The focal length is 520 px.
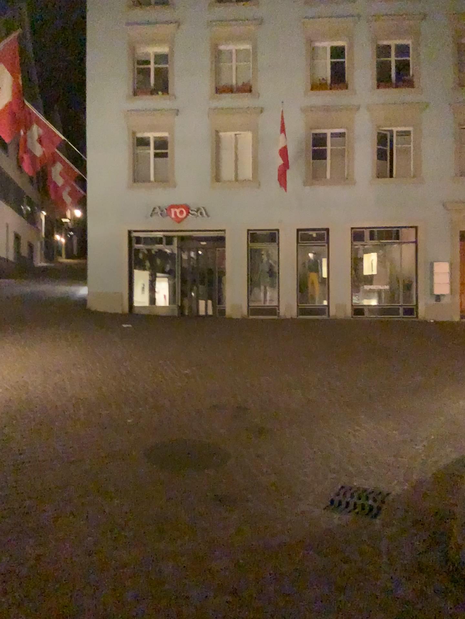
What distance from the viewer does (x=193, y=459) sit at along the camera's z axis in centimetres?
415

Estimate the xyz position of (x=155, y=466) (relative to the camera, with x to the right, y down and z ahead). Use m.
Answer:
(-0.59, 1.26, 3.97)

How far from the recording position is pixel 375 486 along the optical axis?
378cm

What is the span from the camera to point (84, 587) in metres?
2.47

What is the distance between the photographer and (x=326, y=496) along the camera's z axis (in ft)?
11.8

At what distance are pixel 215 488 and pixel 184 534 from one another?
0.67 metres

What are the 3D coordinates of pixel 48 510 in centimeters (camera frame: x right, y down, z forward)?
(-114, 129, 320)

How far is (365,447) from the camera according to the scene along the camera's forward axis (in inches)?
178

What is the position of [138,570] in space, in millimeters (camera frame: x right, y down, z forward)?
(-473, 1360, 2611)

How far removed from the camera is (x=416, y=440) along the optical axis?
459 cm

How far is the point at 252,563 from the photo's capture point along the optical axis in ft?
8.88

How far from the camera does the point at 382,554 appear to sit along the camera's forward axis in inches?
112

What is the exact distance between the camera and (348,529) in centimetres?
311

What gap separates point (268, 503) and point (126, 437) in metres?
1.66
